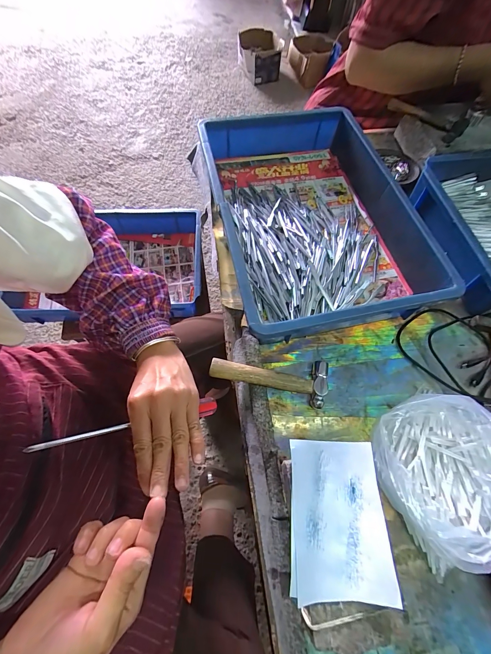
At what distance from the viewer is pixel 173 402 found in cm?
27.8

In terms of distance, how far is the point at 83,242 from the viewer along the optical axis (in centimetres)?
30.9

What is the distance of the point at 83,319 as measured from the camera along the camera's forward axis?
0.331 metres

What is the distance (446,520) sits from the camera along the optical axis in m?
0.288

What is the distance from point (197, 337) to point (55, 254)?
252 mm

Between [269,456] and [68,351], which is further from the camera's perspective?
[68,351]

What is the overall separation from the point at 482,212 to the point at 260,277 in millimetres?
409

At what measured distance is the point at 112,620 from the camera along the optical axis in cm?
20.0

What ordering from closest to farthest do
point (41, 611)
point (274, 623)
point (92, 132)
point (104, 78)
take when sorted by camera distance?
point (41, 611) → point (274, 623) → point (92, 132) → point (104, 78)

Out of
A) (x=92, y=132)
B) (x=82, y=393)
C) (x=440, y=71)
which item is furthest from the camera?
(x=92, y=132)

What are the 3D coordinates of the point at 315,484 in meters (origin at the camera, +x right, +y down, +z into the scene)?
(0.073, 0.165, 0.294)

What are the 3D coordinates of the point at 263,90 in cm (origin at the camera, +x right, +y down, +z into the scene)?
(10.4, -134.6, 160.9)

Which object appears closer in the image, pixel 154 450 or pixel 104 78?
pixel 154 450

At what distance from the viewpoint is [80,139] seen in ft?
4.420

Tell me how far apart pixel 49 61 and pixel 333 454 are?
2.369 metres

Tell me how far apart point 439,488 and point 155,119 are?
1817mm

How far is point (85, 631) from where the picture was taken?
19.7cm

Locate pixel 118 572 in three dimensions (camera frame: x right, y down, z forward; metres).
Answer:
(-0.095, 0.184, 0.212)

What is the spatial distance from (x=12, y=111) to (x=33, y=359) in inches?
67.51

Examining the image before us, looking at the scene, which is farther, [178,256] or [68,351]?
[178,256]

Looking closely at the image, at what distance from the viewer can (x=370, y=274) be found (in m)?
0.459

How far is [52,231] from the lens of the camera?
0.912 feet

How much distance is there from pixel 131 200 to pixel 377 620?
1430 mm
